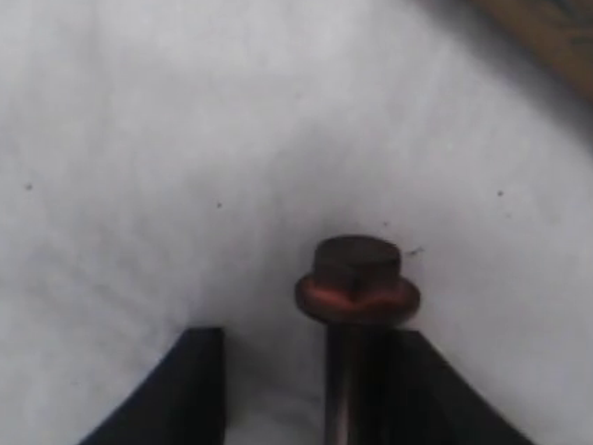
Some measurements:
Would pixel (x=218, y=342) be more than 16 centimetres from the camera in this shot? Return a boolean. false
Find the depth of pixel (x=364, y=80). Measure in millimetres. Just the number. 116
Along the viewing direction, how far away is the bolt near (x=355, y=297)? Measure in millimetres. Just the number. 107
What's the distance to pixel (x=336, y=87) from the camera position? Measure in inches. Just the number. 4.6
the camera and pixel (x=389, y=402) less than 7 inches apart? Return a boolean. true
